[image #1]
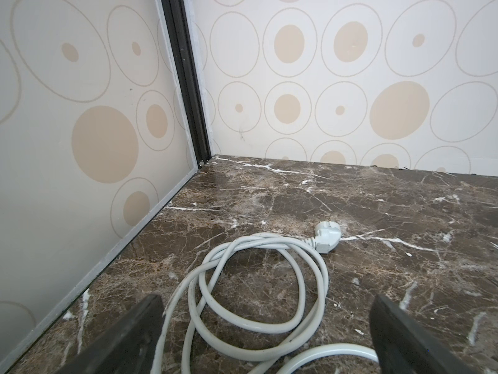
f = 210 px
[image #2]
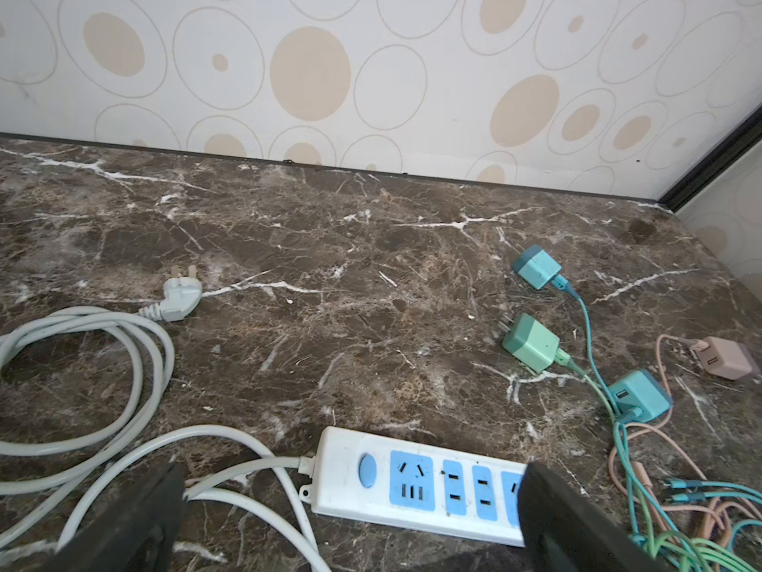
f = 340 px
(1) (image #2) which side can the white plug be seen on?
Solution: Left.
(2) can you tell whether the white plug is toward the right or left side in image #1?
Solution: Right.
